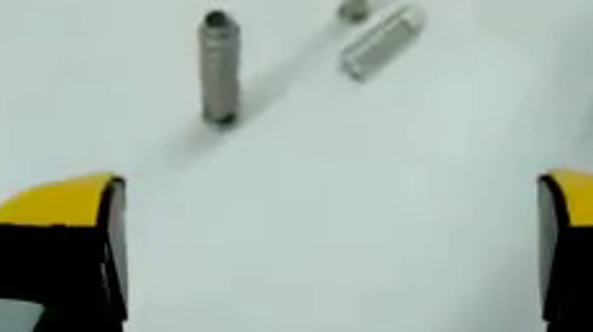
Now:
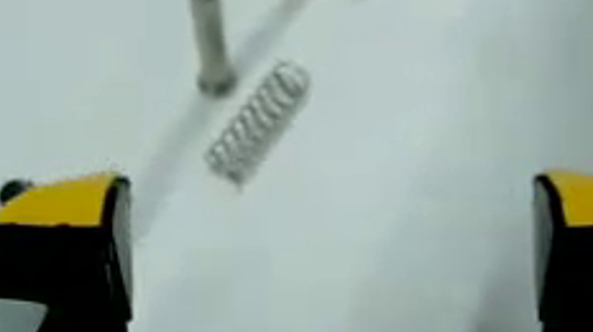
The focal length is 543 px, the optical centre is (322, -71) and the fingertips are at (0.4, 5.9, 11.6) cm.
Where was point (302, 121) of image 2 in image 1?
[415, 54]
